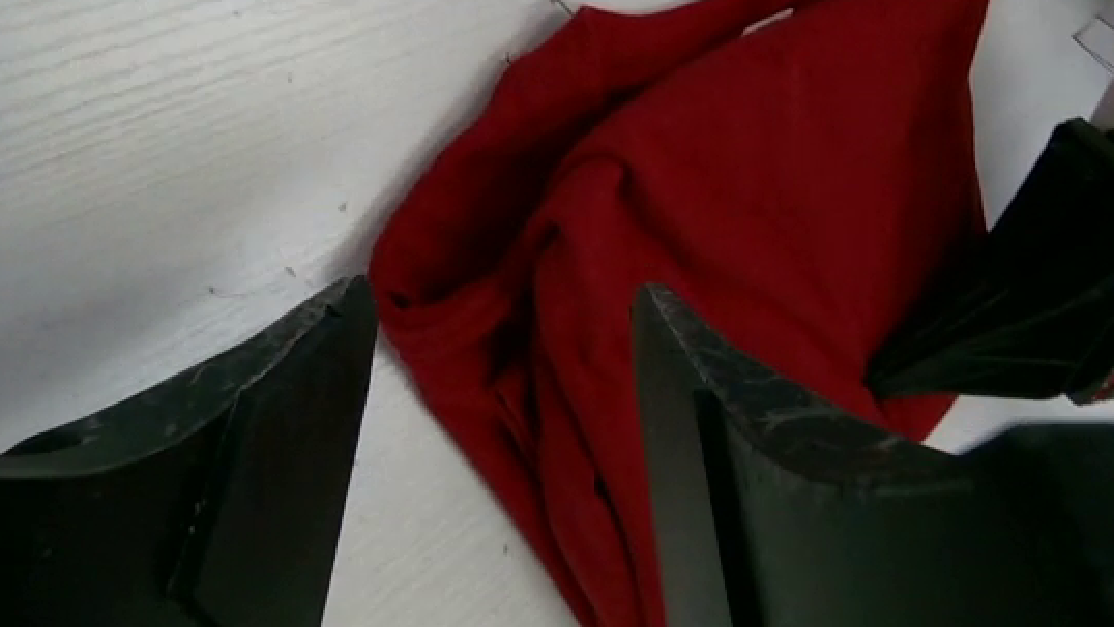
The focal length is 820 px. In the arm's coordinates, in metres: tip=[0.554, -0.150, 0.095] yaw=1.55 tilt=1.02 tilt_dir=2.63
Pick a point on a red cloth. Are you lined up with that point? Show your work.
Red cloth: pixel (781, 170)
Spot straight below the gripper: (336, 264)
Error right in the picture ≈ 0.143 m
Error up in the picture ≈ 0.025 m
Picture right, in the arm's axes = (cos(yaw), sin(yaw)) = (cos(1.55), sin(1.55)) = (0.021, 1.000)
Picture up, in the arm's axes = (-sin(yaw), cos(yaw)) = (-1.000, 0.021)
Move = error right × picture right + error up × picture up = 0.143 × (0.021, 1.000) + 0.025 × (-1.000, 0.021) = (-0.022, 0.144) m
Goal = tip + move = (0.554, -0.150) + (-0.022, 0.144) = (0.532, -0.006) m
Distance to move = √((-0.022)² + 0.144²) = 0.146 m
Lined up (within 0.02 m)? 0.146 ≥ 0.02, so no
